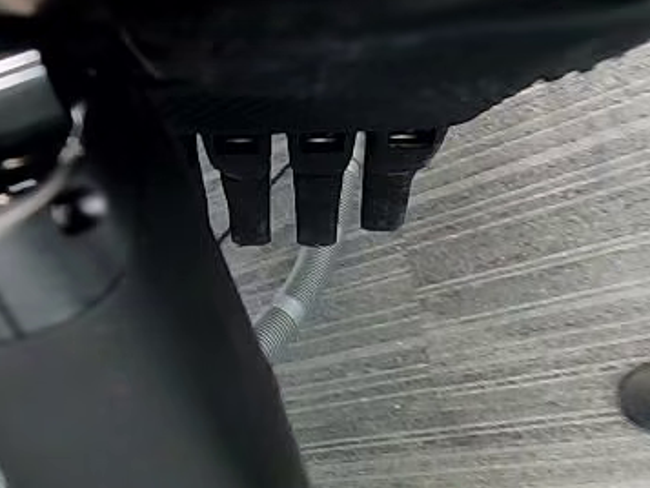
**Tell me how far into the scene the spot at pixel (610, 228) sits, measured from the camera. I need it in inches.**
22.3 inches

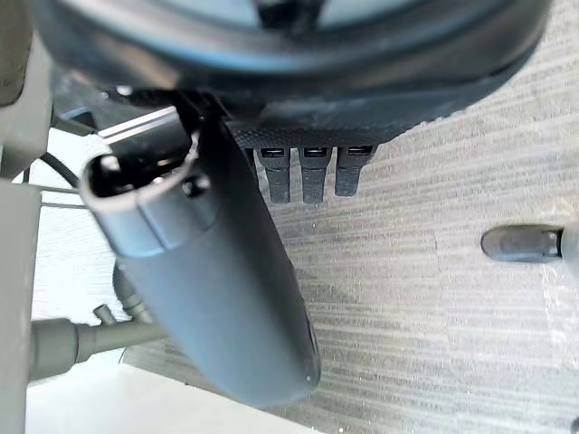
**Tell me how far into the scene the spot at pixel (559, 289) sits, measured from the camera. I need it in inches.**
17.8 inches

